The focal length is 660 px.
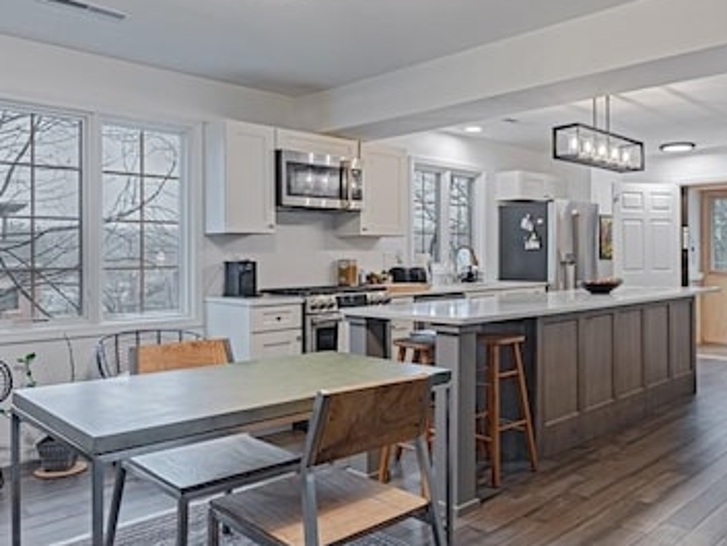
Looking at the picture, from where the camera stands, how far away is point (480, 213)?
7202 mm

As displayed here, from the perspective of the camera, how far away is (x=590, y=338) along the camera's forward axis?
4319 millimetres

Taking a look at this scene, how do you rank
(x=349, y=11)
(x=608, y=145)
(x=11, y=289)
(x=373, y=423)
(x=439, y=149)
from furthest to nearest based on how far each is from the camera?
(x=439, y=149)
(x=608, y=145)
(x=11, y=289)
(x=349, y=11)
(x=373, y=423)

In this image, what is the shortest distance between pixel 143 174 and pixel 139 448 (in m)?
3.49

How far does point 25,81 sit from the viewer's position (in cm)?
416

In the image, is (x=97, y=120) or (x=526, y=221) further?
(x=526, y=221)

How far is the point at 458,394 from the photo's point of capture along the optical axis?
3.10m

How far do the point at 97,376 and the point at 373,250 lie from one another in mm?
2596

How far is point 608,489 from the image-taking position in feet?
11.2

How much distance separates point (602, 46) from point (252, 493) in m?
2.79

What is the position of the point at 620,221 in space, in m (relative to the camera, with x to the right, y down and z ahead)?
(3.20, -0.64, 7.97)

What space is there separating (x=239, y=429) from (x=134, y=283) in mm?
3212

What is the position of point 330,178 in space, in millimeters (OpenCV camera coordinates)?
(-249, -755, 5285)

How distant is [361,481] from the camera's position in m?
2.26

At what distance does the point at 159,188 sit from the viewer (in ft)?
16.1

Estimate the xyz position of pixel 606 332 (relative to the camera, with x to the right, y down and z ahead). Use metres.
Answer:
(1.69, 0.41, 4.47)

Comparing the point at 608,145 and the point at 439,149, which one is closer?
the point at 608,145

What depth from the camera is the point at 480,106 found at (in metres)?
4.27

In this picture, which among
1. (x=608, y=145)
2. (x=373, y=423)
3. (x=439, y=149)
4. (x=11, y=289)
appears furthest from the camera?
(x=439, y=149)

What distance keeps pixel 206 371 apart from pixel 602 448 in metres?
2.77

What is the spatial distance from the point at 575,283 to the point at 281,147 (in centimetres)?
378

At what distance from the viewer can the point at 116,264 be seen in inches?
185

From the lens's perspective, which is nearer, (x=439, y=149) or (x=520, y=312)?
(x=520, y=312)
